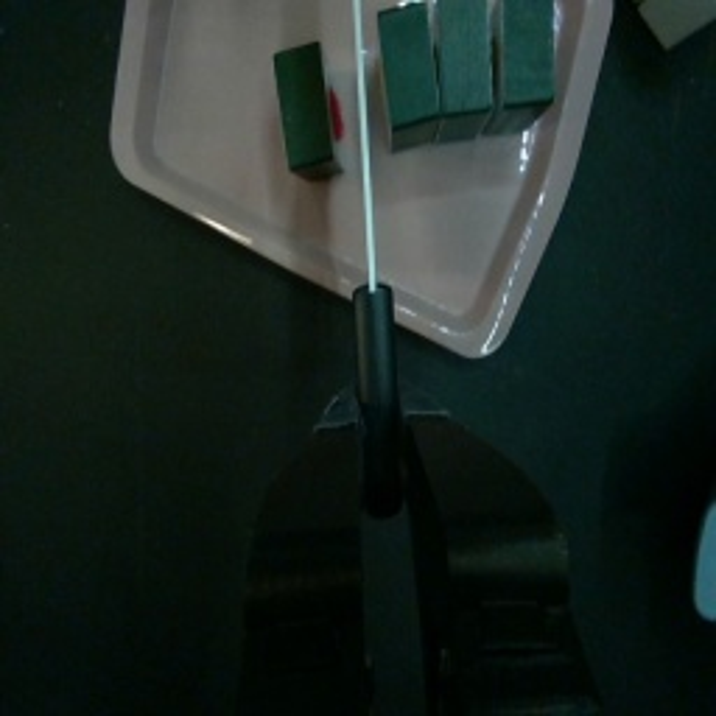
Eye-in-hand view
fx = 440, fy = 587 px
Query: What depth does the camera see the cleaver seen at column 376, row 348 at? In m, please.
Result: It's roughly 0.120 metres from the lens.
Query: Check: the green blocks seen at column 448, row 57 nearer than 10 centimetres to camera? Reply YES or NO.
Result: NO
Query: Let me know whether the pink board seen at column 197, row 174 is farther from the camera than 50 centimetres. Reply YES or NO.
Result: NO
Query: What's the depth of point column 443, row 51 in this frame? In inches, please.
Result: Somewhere near 6.9 inches.
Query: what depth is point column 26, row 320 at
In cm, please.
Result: 23.1 centimetres or so.
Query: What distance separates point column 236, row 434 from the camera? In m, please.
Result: Point column 236, row 434 sits about 0.230 metres away.
